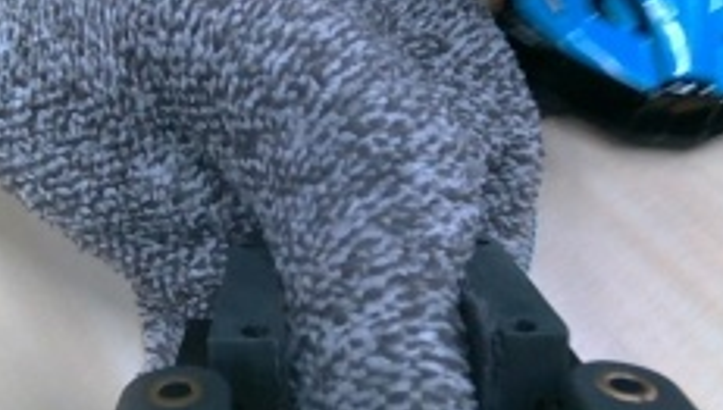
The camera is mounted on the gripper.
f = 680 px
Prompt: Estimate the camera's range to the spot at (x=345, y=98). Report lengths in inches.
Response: 3.4 in from the camera.

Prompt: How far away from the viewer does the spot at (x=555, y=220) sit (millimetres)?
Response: Its depth is about 133 mm.

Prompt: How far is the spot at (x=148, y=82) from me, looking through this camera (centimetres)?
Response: That's 9.0 cm.

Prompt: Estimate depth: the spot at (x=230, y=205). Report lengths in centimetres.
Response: I'd estimate 9.4 cm.

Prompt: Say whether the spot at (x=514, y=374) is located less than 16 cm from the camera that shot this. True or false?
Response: True

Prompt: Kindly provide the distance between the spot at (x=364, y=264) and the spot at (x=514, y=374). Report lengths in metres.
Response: 0.021 m or so.

